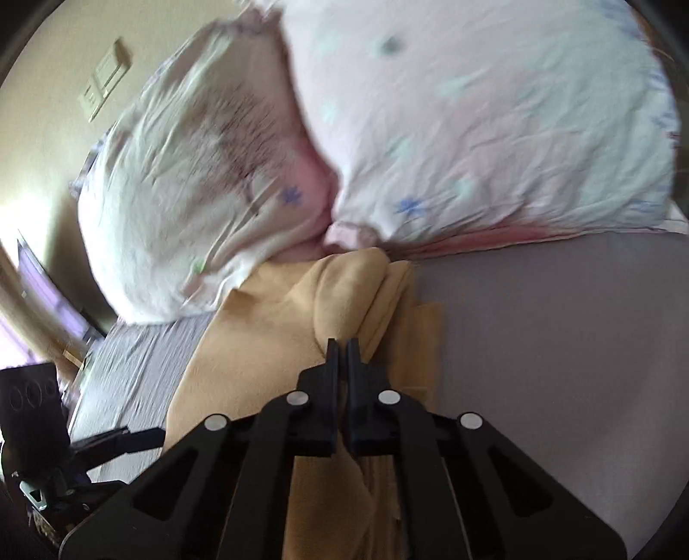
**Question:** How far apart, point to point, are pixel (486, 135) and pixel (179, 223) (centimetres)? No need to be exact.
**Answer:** 33

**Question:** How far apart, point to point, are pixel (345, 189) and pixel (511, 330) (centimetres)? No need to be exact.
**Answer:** 20

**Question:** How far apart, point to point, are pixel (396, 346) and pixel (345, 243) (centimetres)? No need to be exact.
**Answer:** 14

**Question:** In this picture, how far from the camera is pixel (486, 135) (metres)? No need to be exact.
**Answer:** 0.17

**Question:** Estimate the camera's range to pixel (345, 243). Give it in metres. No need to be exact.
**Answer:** 0.28

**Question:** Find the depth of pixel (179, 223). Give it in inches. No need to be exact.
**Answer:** 11

